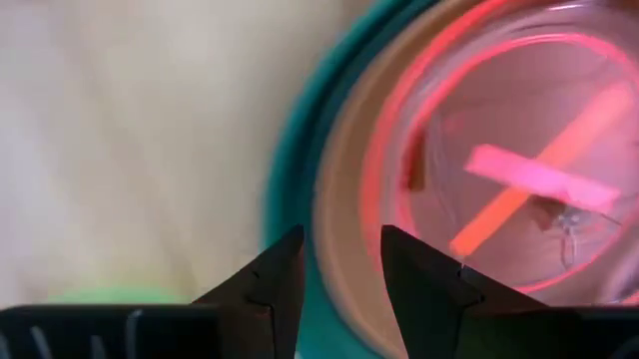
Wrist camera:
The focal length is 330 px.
Q: If the translucent pink plate located at (499, 110) were pushed to the right in the image, would it end up nearer the photo's centre?
A: no
Q: Nudging the translucent pink plate located at (499, 110) so it sits nearer the image's vertical centre line means moving it which way, left or right?
A: left
